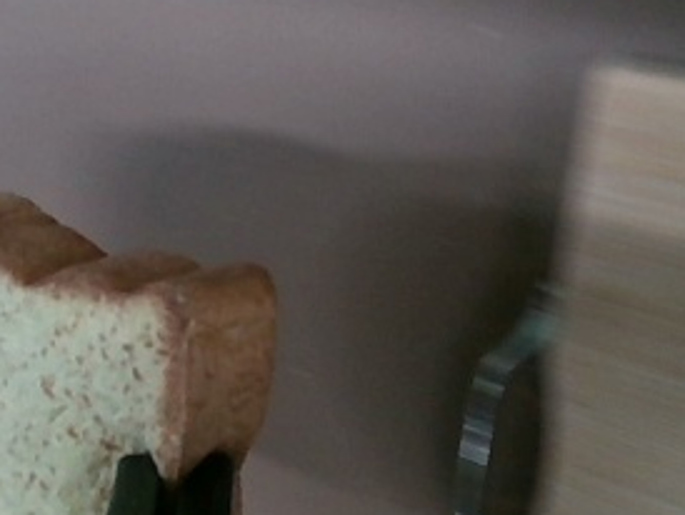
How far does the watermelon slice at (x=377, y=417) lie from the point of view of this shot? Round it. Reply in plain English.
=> I can't find the watermelon slice in this picture.
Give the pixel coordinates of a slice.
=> (x=48, y=376)
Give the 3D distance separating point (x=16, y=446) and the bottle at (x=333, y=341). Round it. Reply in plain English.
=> I can't see the bottle here.
